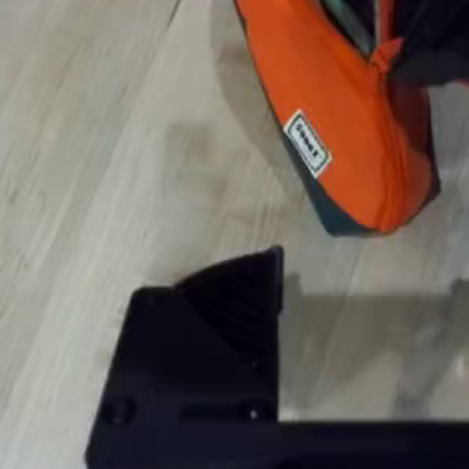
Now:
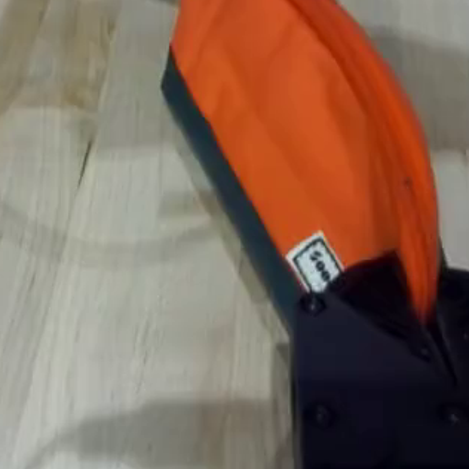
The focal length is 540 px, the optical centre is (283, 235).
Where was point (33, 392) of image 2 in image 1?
[111, 163]
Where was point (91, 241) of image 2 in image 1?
[167, 70]
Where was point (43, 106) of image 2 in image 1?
out of view
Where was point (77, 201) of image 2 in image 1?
[164, 39]
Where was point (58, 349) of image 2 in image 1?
[132, 140]
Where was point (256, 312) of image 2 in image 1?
[269, 146]
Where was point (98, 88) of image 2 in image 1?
out of view
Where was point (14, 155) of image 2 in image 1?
out of view
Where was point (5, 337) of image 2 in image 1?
[100, 124]
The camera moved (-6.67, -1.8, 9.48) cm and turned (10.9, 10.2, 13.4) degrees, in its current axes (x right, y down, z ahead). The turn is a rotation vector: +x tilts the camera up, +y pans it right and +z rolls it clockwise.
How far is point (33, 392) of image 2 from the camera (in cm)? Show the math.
Match in image 1: (111, 163)
Lens distortion: small
With the camera's turn undone = (111, 163) rotated by (-10.9, -10.2, -13.4) degrees = (-3, 321)
Parallax in y = 321 − 392 = -71 px
Pixels from centre = 321 − 235 = 86 px
Depth = (focal length × move down − pixels from centre × move ahead) ÷ parallax = (540 × (-1.8) − 86 × 9.48) ÷ (-71) = (-972 − 815.28) ÷ (-71) = -1787.28 ÷ (-71) = 25.2 cm
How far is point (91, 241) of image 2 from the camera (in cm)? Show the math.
Match in image 1: (167, 70)
Lens distortion: small
With the camera's turn undone = (167, 70) rotated by (-10.9, -10.2, -13.4) degrees = (43, 213)
Parallax in x = 43 − 91 = -48 px
Pixels from centre = 43 − 283 = -240 px
Depth = (focal length × move right − pixels from centre × move ahead) ÷ parallax = (540 × (-6.67) − (-240) × 9.48) ÷ (-48) = (-3601.8 − (-2275.2)) ÷ (-48) = -1326.6 ÷ (-48) = 27.6 cm
